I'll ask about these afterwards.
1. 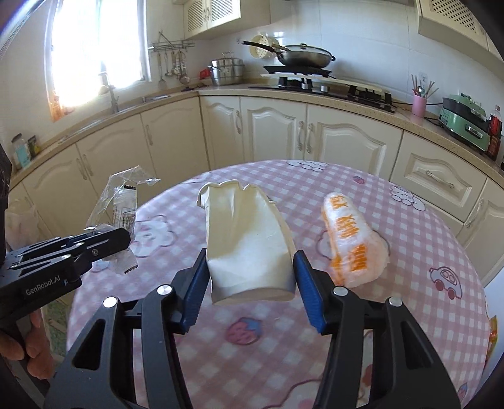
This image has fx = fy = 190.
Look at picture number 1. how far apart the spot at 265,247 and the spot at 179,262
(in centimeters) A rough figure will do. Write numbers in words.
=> Thirteen centimetres
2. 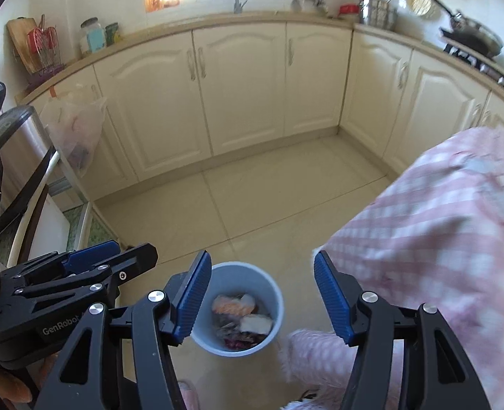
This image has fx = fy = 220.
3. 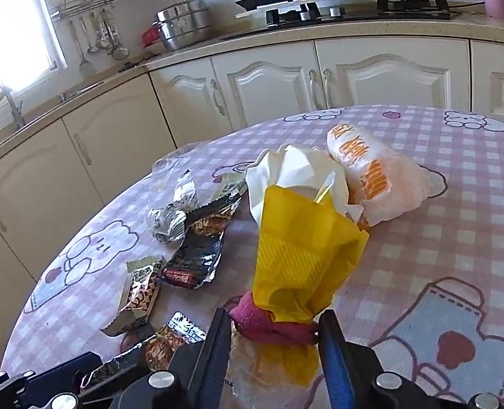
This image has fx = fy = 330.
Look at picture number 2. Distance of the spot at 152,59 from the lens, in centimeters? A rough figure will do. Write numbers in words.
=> Sixty-six centimetres
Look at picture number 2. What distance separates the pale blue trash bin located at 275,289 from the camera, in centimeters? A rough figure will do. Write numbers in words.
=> Forty-nine centimetres
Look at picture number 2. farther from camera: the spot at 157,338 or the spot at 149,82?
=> The spot at 149,82
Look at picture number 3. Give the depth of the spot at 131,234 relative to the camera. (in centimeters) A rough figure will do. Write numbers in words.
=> Thirty centimetres
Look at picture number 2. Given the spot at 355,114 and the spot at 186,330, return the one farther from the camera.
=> The spot at 355,114
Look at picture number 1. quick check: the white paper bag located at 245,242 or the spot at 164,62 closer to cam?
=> The white paper bag located at 245,242
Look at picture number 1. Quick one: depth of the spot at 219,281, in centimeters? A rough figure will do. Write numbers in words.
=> Ten centimetres
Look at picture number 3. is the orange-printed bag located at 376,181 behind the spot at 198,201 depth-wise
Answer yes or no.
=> No
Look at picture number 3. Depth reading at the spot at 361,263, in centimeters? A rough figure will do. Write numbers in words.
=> Nineteen centimetres
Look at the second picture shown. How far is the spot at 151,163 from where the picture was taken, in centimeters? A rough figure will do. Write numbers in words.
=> One hundred two centimetres
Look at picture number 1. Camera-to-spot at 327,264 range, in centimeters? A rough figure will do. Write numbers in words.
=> Nineteen centimetres
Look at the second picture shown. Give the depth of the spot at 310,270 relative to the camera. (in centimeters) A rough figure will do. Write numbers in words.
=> Seventy-nine centimetres
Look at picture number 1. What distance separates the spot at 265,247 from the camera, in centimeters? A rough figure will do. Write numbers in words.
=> Eleven centimetres
